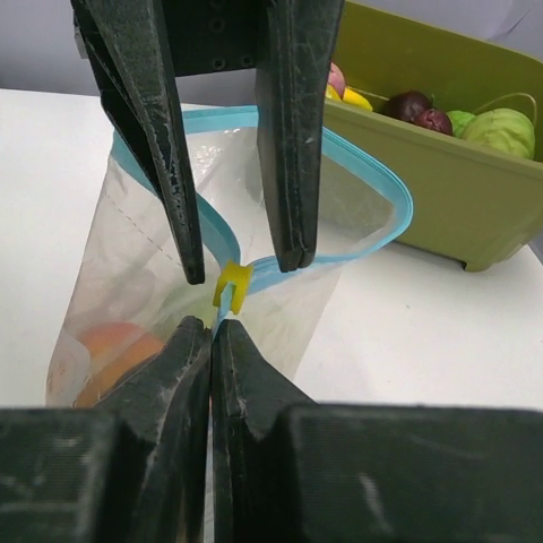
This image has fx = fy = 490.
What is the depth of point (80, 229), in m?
0.515
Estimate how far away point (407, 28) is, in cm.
63.1
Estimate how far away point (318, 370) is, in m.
0.456
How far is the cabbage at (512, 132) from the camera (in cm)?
53.6
